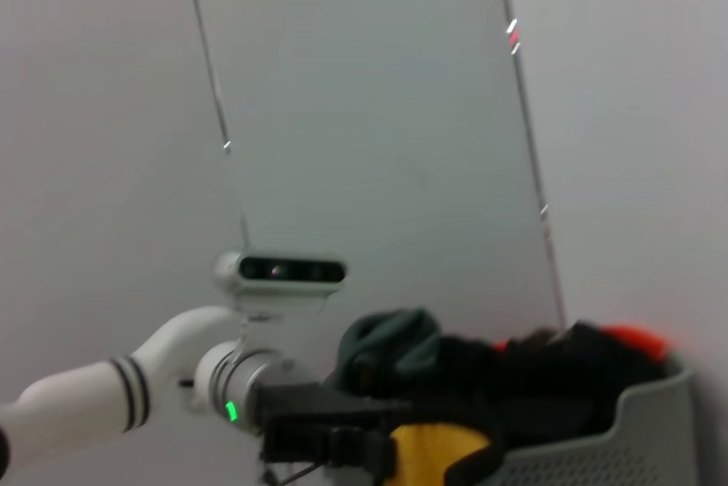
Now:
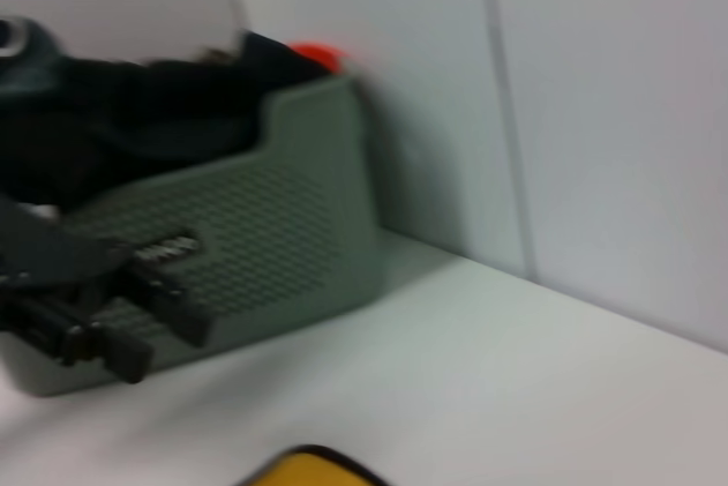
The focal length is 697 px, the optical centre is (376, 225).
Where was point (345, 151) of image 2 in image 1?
[681, 440]
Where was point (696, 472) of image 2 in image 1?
out of view
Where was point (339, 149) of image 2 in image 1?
[676, 437]
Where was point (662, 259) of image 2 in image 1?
out of view
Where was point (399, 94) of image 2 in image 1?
[720, 384]
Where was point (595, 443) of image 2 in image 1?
out of view
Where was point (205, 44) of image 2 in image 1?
[522, 317]
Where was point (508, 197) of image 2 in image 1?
out of view
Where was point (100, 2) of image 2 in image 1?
[447, 285]
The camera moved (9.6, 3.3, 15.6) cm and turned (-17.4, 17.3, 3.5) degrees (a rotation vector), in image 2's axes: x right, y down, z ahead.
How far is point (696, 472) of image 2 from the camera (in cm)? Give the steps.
In image 1: out of view, so can't triangulate
Depth ≈ 37.4 cm
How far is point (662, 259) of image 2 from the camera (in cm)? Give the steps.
In image 1: out of view, so can't triangulate
Depth ≈ 47.5 cm
